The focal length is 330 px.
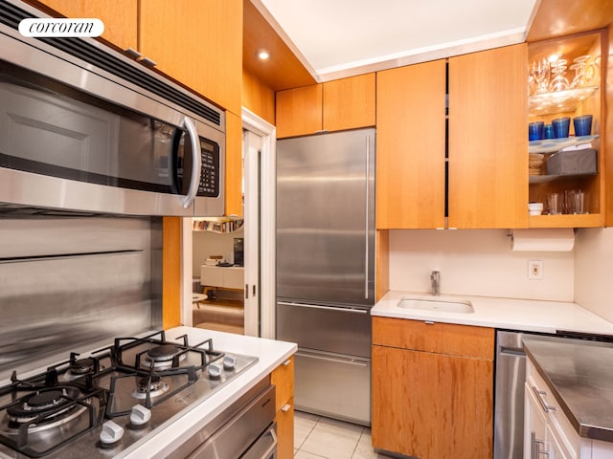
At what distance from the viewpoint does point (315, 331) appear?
2361mm

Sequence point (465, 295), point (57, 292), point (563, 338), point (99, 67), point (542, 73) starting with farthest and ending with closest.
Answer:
1. point (465, 295)
2. point (542, 73)
3. point (563, 338)
4. point (57, 292)
5. point (99, 67)

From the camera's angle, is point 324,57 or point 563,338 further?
point 324,57

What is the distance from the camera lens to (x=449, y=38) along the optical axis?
7.13ft

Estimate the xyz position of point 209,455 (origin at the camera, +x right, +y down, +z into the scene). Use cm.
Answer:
(-26, 62, 90)

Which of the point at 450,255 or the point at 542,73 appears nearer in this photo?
the point at 542,73

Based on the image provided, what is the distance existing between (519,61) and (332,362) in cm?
220

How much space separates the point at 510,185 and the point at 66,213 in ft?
7.18

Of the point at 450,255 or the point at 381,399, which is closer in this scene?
the point at 381,399

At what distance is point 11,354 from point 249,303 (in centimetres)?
145

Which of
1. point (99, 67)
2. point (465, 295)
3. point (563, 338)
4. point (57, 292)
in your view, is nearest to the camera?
point (99, 67)

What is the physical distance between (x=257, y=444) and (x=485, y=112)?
2.07m

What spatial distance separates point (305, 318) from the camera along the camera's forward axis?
240 cm

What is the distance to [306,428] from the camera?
227 centimetres

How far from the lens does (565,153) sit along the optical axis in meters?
1.83

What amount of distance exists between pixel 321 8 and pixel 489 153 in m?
1.30

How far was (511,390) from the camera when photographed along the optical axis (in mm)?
1718

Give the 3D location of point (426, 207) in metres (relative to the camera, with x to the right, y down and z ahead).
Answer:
(0.77, -0.14, 2.12)

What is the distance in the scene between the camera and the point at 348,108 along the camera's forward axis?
228 centimetres

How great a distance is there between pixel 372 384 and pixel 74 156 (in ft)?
6.60

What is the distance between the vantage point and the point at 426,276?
2477mm

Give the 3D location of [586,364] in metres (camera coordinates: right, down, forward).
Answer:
(0.96, 0.47, 1.14)

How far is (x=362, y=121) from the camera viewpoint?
7.36ft
